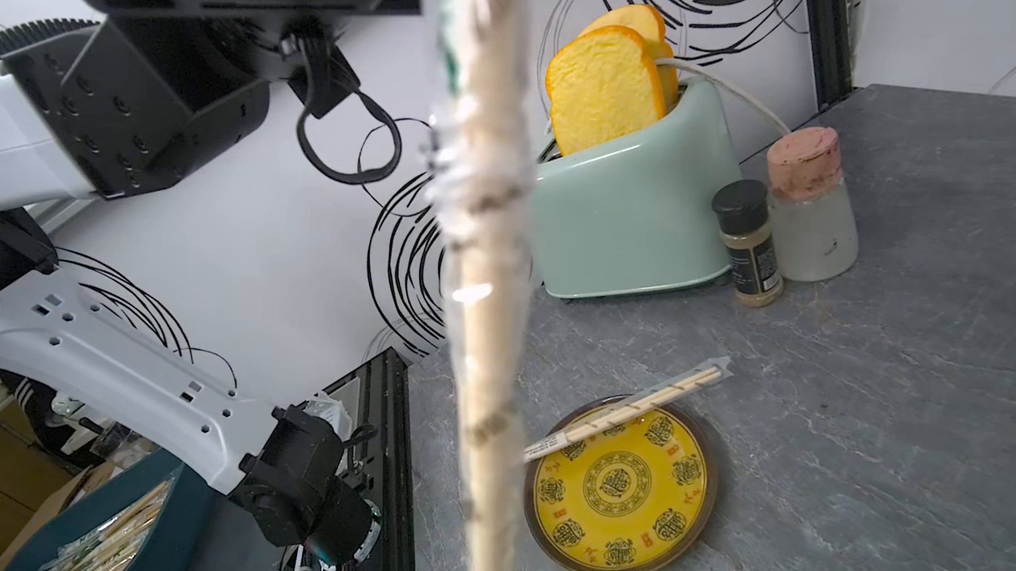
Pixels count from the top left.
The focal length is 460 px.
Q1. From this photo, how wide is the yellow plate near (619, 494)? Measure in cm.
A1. Looks like 14.2 centimeters.

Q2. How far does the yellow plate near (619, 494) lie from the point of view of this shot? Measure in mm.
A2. The yellow plate near (619, 494) sits about 362 millimeters away.

